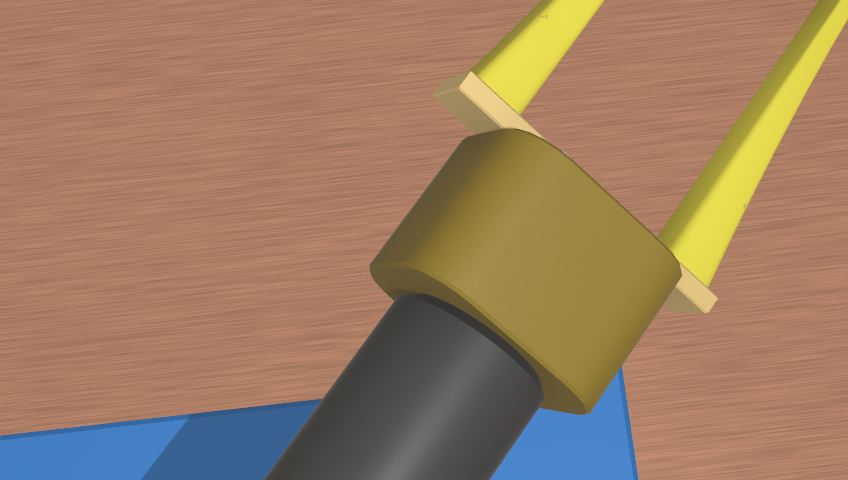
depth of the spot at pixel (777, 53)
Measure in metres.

1.451 m

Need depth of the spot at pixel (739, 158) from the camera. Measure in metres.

0.401 m

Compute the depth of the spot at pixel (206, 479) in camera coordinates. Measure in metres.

0.510 m

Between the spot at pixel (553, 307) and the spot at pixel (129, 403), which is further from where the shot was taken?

the spot at pixel (129, 403)

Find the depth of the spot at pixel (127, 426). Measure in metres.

0.514 m

